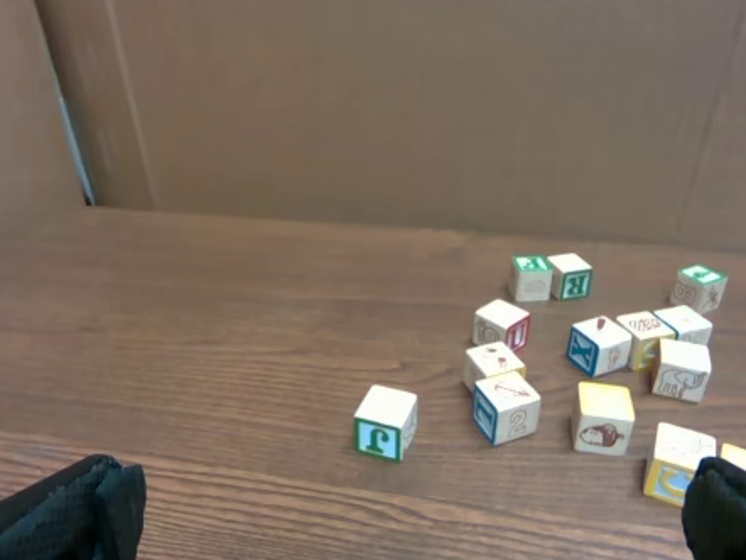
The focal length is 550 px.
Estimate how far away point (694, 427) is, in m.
0.348
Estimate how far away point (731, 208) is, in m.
0.561
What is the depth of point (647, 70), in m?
0.517
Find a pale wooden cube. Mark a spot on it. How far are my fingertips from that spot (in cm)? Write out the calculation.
Where the fingertips would meet: at (387, 488), depth ≈ 9.5 cm
Pale wooden cube: at (603, 417), depth ≈ 31.6 cm
Forward = object depth − fingertip depth = 31.6 − 9.5 = 22.1 cm
Right of the fingertips ≈ 12.2 cm
Down from the fingertips ≈ 3.7 cm
Distance = √(forward² + right² + down²) = √(22.1² + 12.2² + 3.7²) = 25.5 cm
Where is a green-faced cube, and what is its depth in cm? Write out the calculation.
Pixel: (573, 274)
Opposite edges: (569, 253), (572, 297)
Size in pixels = √((572 − 569)² + (297 − 253)²) = 44 px
Physical size ≈ 3.9 cm
Distance from the camera = focal length × physical size ÷ size in pixels = 550 × 3.9 ÷ 44 = 48.8 cm
